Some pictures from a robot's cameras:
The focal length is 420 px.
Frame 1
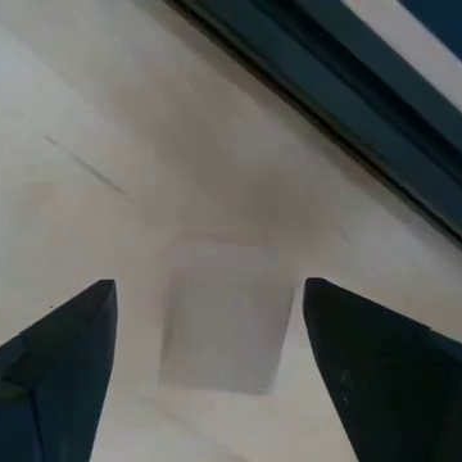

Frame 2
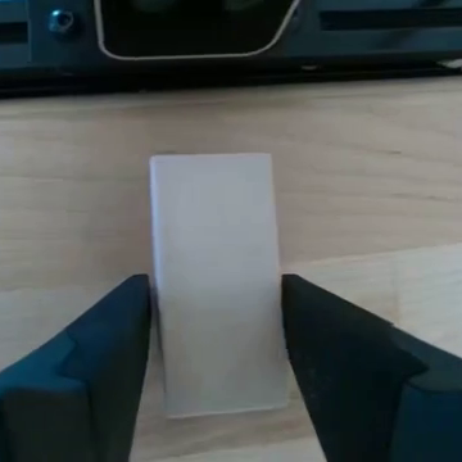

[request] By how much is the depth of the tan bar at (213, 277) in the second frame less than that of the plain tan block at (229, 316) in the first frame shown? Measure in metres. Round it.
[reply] 0.03 meters
